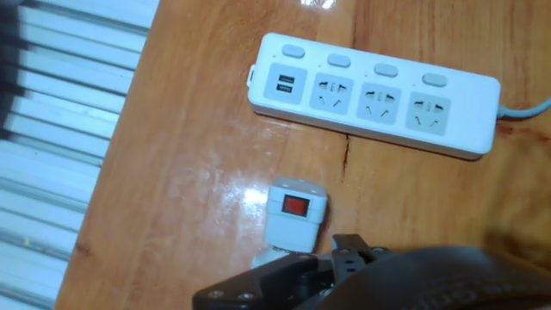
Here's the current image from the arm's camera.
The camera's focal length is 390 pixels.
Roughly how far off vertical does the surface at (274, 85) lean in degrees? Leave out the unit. 88
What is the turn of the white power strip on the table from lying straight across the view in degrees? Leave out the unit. 14
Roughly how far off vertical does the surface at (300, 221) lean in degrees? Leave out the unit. 63
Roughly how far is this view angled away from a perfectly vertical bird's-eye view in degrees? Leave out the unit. 12
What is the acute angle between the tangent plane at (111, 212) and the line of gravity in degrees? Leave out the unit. 90
